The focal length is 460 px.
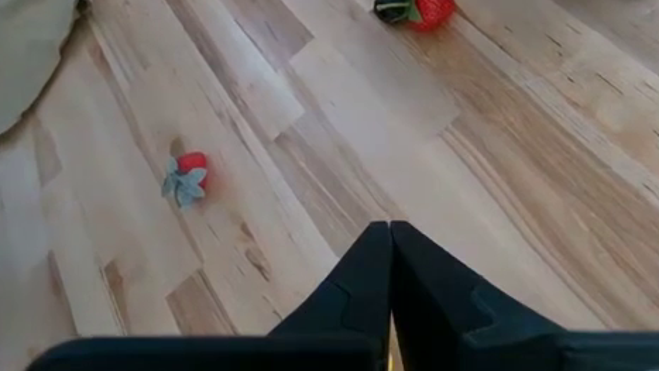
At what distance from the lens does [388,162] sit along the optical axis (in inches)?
12.30

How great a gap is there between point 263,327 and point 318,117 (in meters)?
0.155

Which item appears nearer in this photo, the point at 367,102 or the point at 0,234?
the point at 367,102

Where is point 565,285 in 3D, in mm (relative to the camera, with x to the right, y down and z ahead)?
(131, 55, 250)

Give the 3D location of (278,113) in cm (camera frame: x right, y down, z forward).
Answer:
(-4.0, -5.7, 36.3)

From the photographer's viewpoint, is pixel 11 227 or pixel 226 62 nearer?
pixel 226 62

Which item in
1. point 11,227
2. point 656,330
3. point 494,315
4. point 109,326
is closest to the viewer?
point 494,315

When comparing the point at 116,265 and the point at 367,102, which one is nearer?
the point at 367,102

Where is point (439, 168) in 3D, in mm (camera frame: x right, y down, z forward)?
(72, -11, 296)

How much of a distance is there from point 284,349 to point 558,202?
264 mm

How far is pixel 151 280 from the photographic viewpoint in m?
0.372

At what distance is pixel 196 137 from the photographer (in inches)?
15.40

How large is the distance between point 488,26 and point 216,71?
0.759 ft

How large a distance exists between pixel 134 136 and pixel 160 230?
3.97 inches

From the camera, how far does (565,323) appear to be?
0.803 ft

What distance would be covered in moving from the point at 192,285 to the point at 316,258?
10.4cm

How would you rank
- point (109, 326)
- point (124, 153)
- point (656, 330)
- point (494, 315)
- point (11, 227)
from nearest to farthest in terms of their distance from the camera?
1. point (494, 315)
2. point (656, 330)
3. point (109, 326)
4. point (124, 153)
5. point (11, 227)

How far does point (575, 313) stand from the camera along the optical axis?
0.244 meters

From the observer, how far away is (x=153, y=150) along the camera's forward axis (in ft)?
1.345

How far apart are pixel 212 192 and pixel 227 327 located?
105 millimetres

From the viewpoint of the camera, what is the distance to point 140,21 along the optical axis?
468 mm

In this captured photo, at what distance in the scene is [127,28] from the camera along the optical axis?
474 mm

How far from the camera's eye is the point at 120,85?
0.453m
